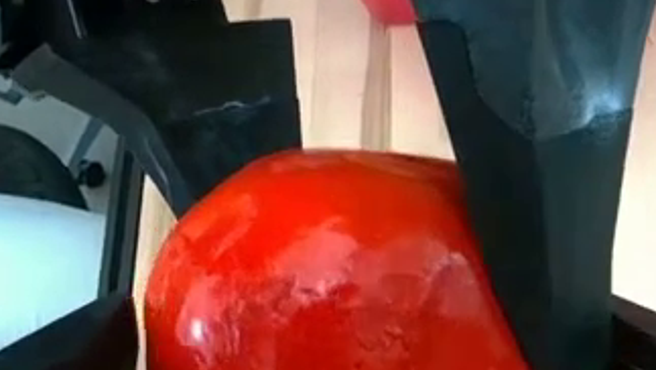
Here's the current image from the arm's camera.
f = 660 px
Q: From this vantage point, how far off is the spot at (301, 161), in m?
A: 0.100 metres
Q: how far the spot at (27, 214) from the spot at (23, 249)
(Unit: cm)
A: 4.3 centimetres
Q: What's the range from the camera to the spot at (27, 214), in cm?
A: 61.8 centimetres
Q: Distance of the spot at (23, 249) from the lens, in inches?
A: 23.2 inches
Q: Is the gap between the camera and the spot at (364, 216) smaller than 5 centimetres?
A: No
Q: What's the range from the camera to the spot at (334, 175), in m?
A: 0.095 metres
